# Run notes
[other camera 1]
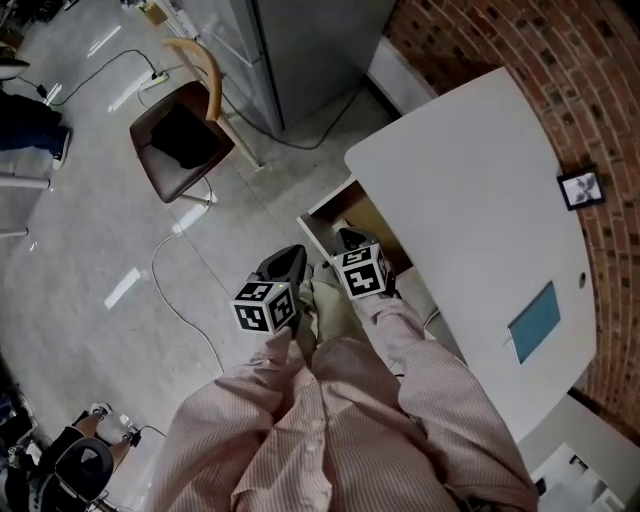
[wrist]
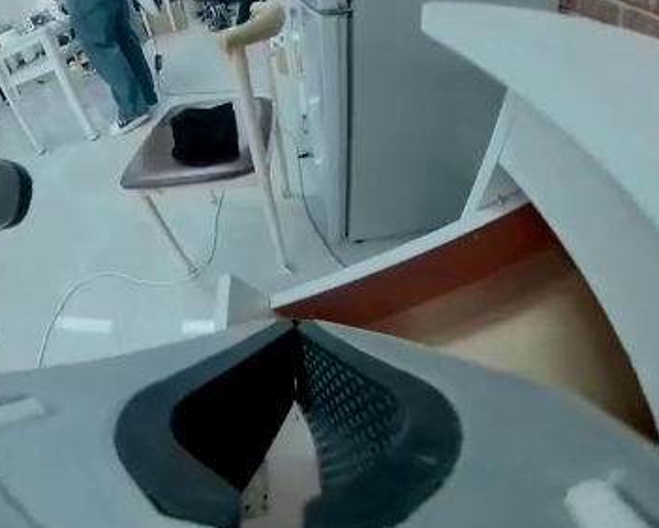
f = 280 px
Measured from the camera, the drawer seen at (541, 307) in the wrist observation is 24.7cm away.
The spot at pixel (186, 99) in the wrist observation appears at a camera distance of 165.7cm.
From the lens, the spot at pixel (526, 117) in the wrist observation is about 13.0cm away.
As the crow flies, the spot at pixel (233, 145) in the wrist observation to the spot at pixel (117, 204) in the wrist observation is 88.1cm.
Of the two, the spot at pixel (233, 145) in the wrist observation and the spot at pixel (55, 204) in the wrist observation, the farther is the spot at pixel (55, 204) in the wrist observation.
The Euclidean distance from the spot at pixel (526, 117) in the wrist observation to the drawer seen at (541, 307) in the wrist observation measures 19.1cm.
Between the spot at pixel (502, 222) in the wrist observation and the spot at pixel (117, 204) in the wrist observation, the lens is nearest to the spot at pixel (502, 222) in the wrist observation.
